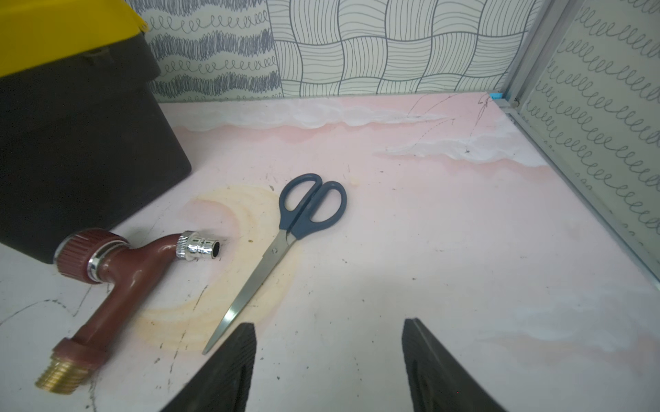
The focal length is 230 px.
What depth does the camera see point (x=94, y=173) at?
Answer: 19.1 cm
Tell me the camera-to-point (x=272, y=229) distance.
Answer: 22.0 cm
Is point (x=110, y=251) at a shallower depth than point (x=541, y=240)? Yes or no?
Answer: yes
